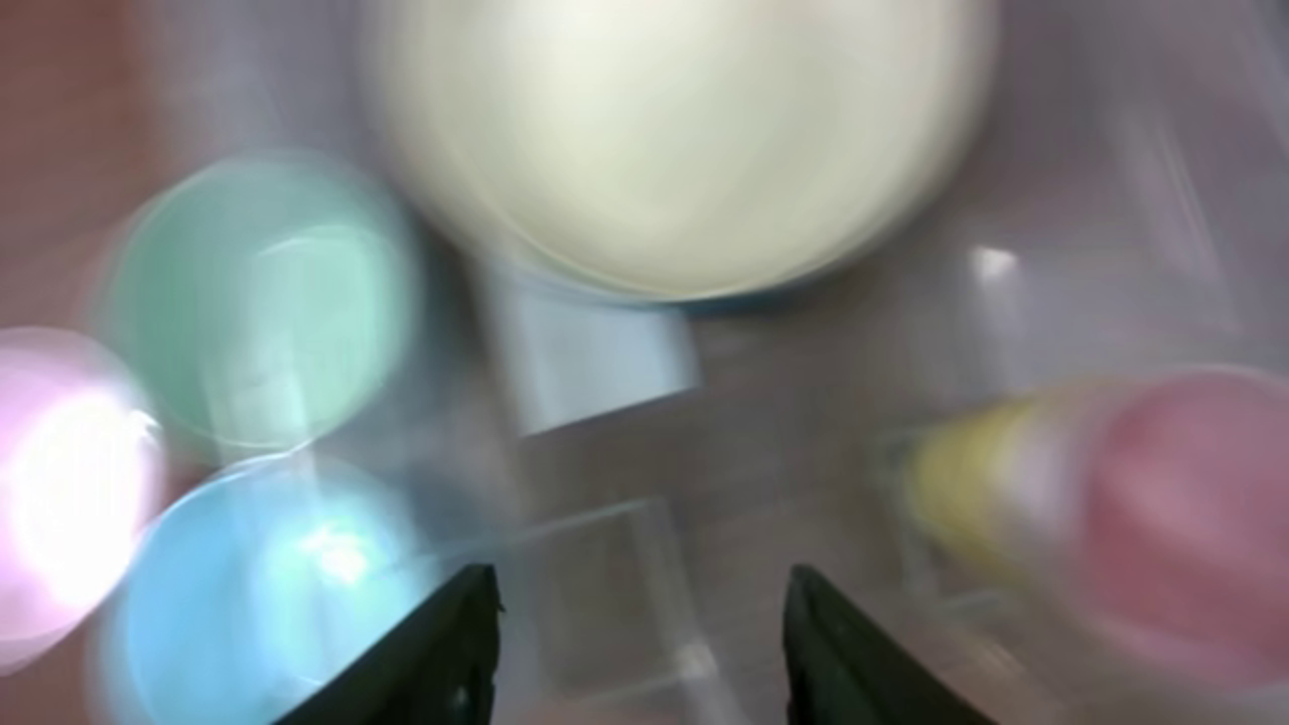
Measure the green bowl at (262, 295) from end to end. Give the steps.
Actual size ≈ 13.0 cm
Edge pixels: (144, 383), (396, 210)
Size in pixels = √((396 − 144)² + (383 − 210)²) = 306 px
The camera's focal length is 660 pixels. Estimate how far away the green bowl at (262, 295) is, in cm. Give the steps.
Depth = focal length × actual size / size in pixels = 660 × 13.0 / 306 = 28.0 cm
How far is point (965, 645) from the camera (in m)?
0.270
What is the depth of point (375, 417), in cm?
29.1
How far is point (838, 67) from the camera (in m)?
0.257
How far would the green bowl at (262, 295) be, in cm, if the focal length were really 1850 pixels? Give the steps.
Depth = focal length × actual size / size in pixels = 1850 × 13.0 / 306 = 78.6 cm
